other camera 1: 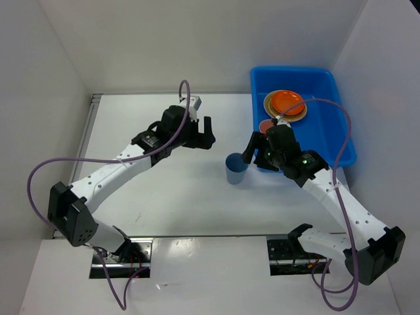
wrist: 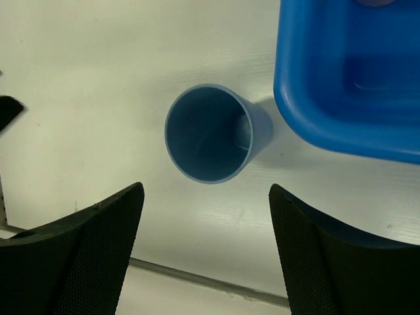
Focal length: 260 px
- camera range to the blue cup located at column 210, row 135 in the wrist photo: 12 in
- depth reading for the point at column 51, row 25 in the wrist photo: 18 in
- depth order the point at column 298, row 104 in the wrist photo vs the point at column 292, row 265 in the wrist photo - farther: the point at column 298, row 104 in the wrist photo
